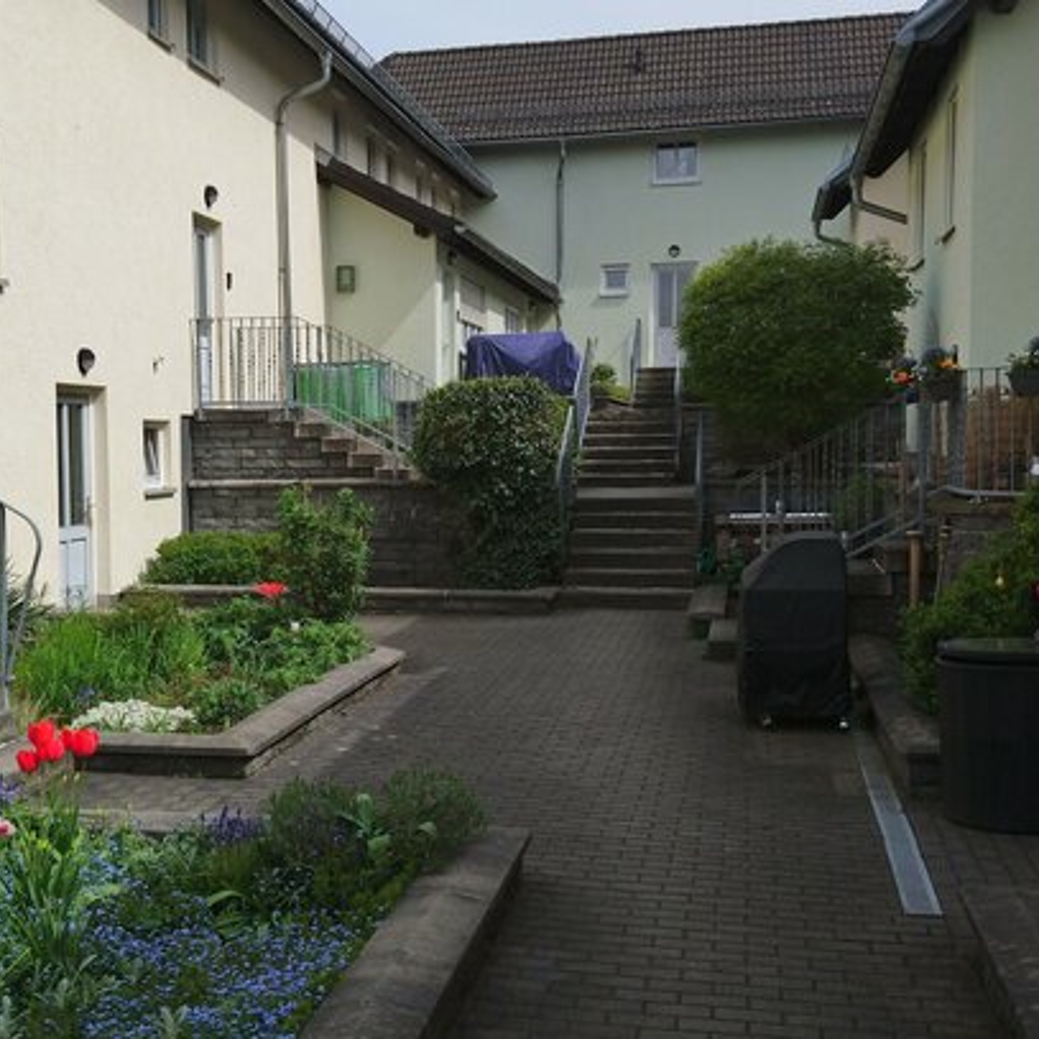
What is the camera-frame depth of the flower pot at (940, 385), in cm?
1029.7
